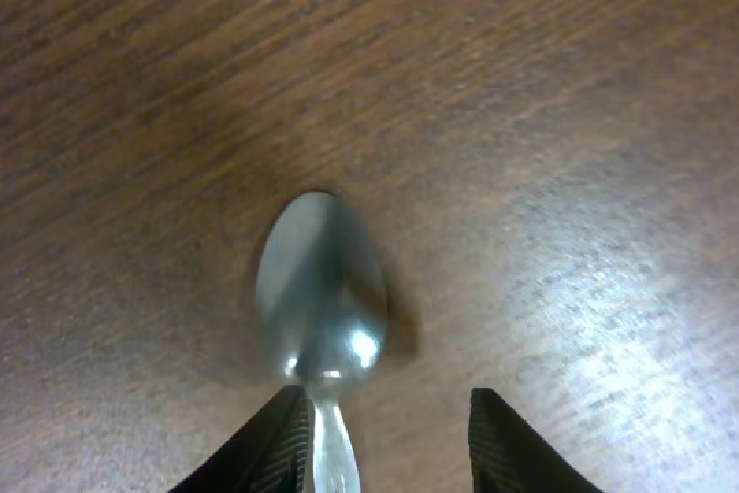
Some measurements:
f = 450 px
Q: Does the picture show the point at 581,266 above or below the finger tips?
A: above
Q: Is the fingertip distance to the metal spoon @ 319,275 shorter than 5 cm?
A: yes
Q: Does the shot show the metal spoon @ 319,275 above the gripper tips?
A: yes
